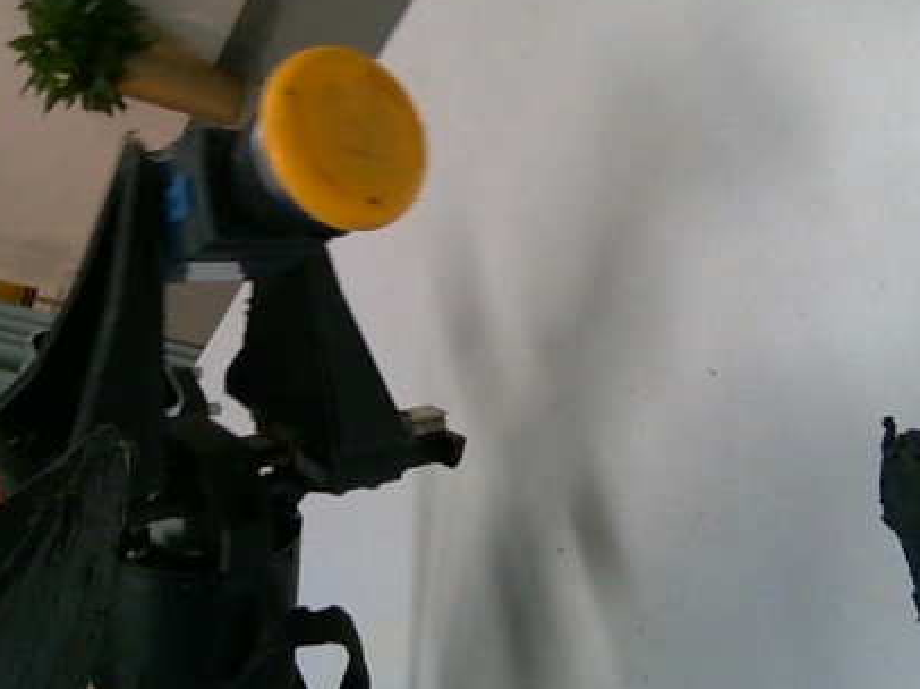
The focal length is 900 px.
**If the jaws kept going straight ahead, would they pass within 4.7 cm of the small push-button switch at pixel (x=341, y=139)? (Y/N)**
Y

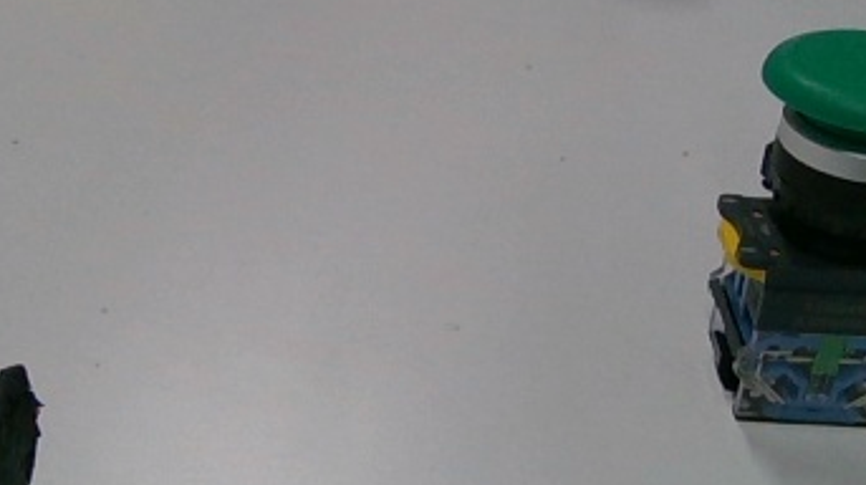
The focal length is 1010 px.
**If the jaws kept going straight ahead, would they pass within 4 cm of the green button at pixel (x=844, y=223)? (Y/N)**
N

